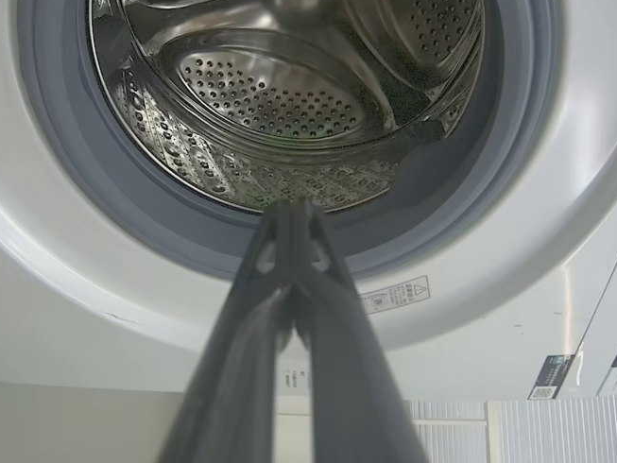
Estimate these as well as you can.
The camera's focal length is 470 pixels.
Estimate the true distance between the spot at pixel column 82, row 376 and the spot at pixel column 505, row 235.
Best guess: 41.5 centimeters.
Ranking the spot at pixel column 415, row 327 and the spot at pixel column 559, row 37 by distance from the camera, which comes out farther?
The spot at pixel column 415, row 327 is deeper.
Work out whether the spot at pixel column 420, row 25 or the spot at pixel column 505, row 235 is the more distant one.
The spot at pixel column 420, row 25, I'd say.
